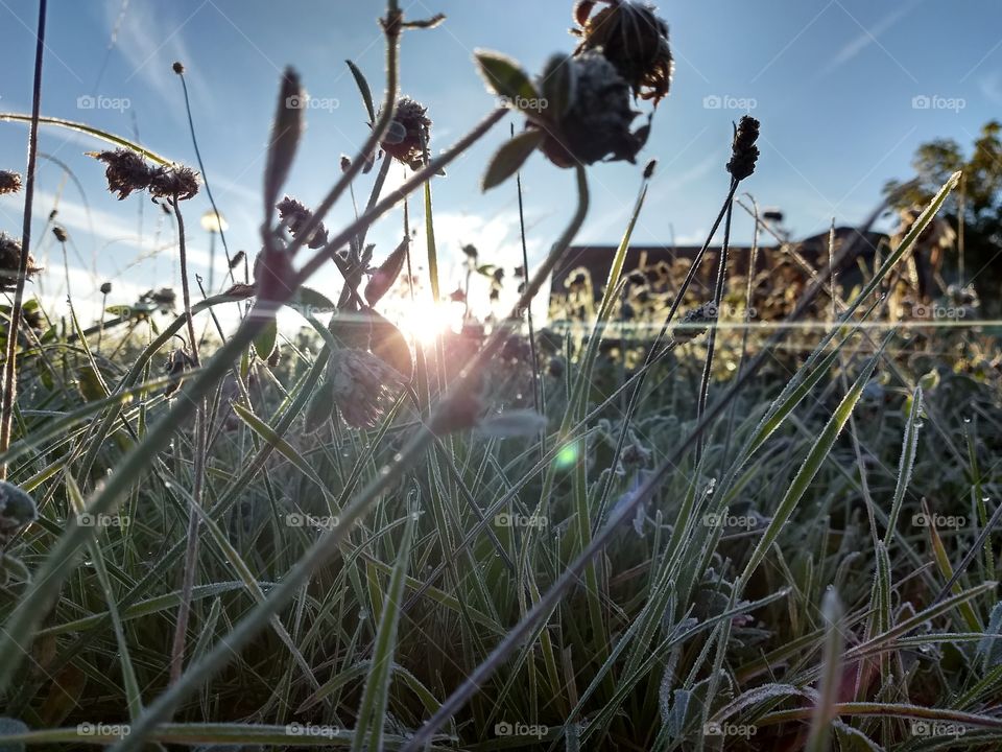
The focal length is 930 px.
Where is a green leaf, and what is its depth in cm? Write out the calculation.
Location: (810, 468)
Endpoints: (737, 591), (891, 332)
Size in pixels = sqrt((891 - 737)^2 + (591 - 332)^2) = 301 px
Actual size ≈ 15.7 cm
Depth = focal length * actual size / size in pixels = 930 * 15.7 / 301 = 48.5 cm
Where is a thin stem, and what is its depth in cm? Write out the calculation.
Location: (195, 466)
Endpoints: (174, 194), (174, 679)
Size in pixels = 679 - 194 = 485 px
Actual size ≈ 22.3 cm
Depth = focal length * actual size / size in pixels = 930 * 22.3 / 485 = 42.8 cm
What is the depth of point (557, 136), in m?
0.332
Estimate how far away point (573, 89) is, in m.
0.323
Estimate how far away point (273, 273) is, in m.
0.300
